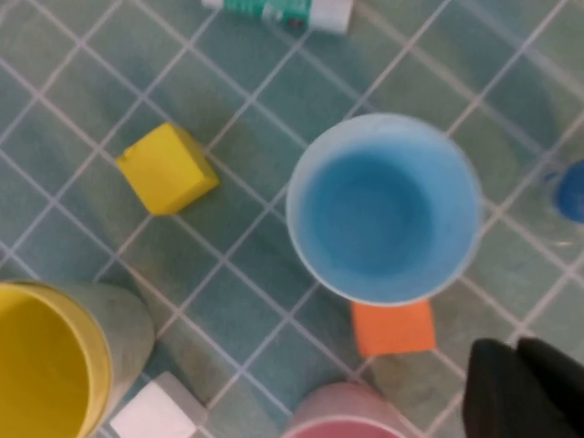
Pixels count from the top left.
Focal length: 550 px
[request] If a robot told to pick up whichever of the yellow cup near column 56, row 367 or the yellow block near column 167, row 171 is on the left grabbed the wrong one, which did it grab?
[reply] the yellow block
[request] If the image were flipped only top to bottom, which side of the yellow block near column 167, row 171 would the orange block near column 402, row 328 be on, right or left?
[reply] right
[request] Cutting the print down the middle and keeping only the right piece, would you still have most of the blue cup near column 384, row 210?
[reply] yes
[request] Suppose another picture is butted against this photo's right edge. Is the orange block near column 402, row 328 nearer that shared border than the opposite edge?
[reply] yes
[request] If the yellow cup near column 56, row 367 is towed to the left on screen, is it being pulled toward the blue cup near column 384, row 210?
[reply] no
